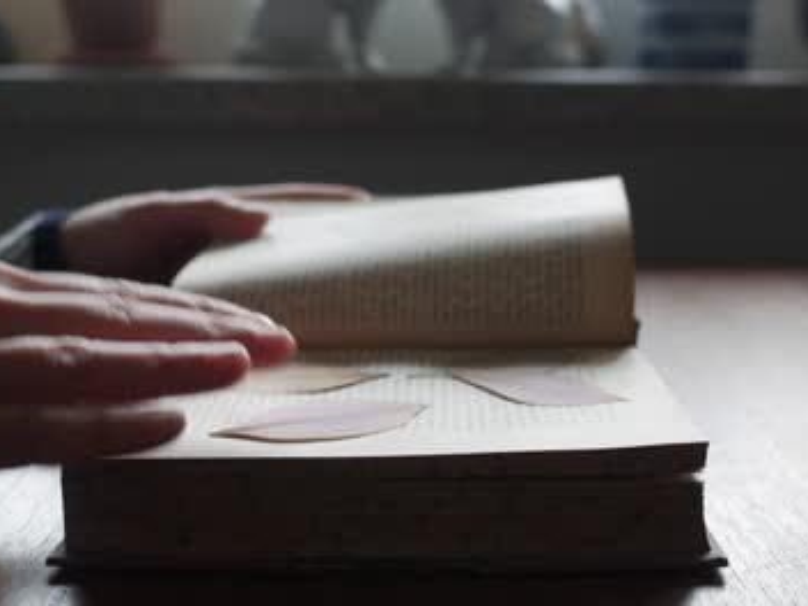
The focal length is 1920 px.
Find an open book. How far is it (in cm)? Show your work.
Position in the image: (462, 439)
Edge pixels: (63, 480), (641, 356)
Size in the image = √((641 - 63)² + (480 - 356)²) = 591 px
Actual size ≈ 19.5 cm
Distance = focal length × actual size / size in the image = 1920 × 19.5 / 591 = 63.4 cm
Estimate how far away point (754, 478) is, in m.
0.704
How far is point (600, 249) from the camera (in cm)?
81.5
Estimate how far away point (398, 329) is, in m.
0.789
